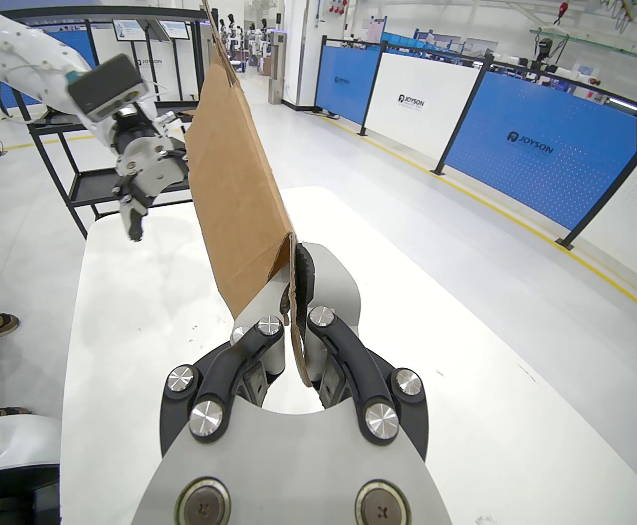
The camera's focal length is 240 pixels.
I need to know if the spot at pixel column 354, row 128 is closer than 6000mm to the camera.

Yes.

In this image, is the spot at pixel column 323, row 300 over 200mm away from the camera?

No.

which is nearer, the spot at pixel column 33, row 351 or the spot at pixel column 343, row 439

The spot at pixel column 343, row 439.

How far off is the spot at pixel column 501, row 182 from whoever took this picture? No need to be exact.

Roughly 2295mm.

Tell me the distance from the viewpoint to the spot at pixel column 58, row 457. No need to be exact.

Roughly 478mm.

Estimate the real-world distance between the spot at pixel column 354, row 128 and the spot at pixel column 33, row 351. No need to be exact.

Roughly 4412mm.

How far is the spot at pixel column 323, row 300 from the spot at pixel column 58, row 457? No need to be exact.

Roughly 748mm.

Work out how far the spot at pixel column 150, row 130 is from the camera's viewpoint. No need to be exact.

Roughly 315mm.

